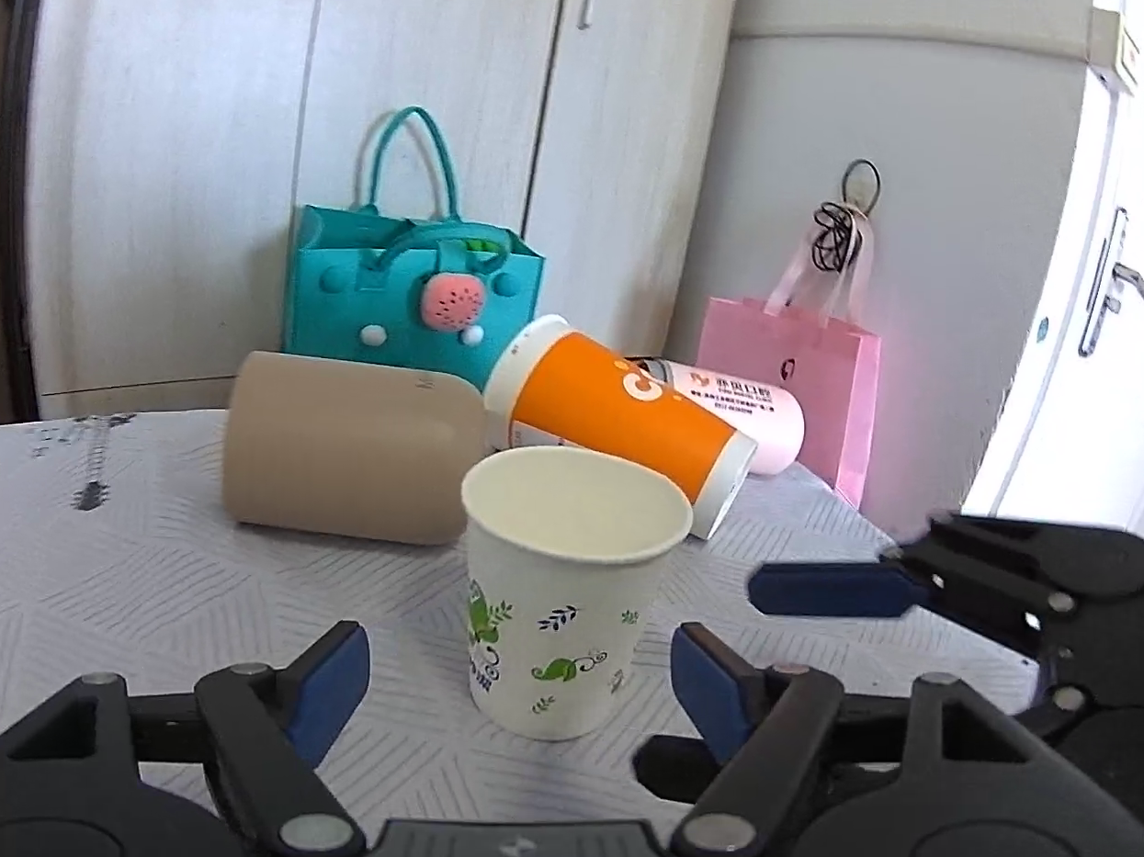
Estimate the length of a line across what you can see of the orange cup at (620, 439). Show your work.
Actual size ≈ 13.8 cm
Edges: (498, 362), (728, 507)
Size in the image = √((728 - 498)² + (507 - 362)²) = 272 px
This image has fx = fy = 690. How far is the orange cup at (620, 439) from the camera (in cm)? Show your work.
Depth = focal length · actual size / size in the image = 690 · 13.8 / 272 = 35.0 cm
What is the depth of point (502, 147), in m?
0.91
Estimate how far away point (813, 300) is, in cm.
89.7
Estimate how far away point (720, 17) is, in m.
0.95
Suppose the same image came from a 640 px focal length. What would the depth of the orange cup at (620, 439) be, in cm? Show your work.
Depth = focal length · actual size / size in the image = 640 · 13.8 / 272 = 32.5 cm
